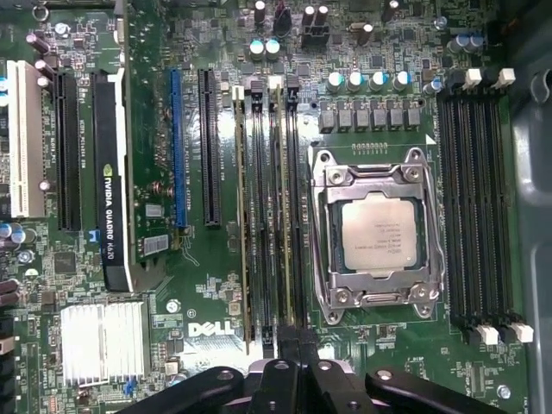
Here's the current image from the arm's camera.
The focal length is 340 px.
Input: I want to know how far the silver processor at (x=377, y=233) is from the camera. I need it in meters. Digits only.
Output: 0.198
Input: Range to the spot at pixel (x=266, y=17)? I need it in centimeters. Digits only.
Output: 20.7
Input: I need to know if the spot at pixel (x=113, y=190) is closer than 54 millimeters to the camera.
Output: no
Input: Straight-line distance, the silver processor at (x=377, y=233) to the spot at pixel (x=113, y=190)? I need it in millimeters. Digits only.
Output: 141
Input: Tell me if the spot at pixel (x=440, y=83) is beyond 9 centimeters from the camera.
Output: yes
